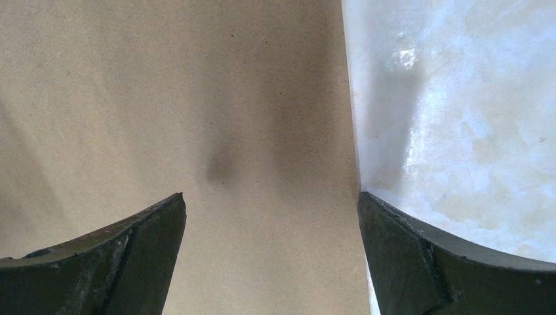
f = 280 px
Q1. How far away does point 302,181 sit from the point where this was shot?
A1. Its depth is about 15.1 centimeters.

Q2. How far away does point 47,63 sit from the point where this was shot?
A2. Its depth is about 15.1 centimeters.

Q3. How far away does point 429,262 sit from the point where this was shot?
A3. Its depth is about 7.9 centimeters.

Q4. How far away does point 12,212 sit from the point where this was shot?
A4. Its depth is about 20.7 centimeters.

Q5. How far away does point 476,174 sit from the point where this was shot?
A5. Its depth is about 13.2 centimeters.

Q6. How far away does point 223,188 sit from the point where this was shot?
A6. Its depth is about 16.3 centimeters.

